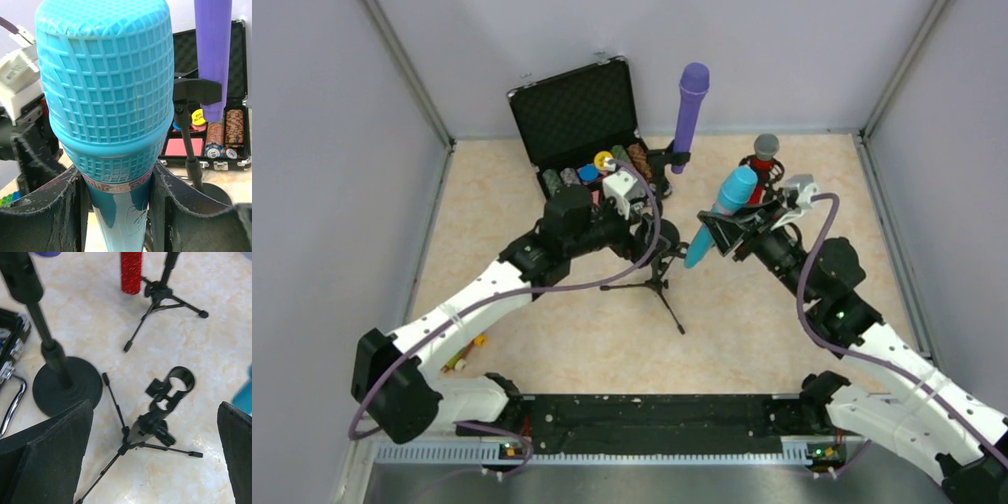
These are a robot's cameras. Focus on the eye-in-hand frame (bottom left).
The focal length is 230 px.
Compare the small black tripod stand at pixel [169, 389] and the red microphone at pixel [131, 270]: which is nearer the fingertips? The small black tripod stand.
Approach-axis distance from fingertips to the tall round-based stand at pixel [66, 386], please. About 133 mm.
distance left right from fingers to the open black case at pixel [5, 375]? Left: 220 mm.
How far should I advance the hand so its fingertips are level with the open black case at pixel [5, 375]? About 137 mm.
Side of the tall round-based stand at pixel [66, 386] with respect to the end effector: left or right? Left.
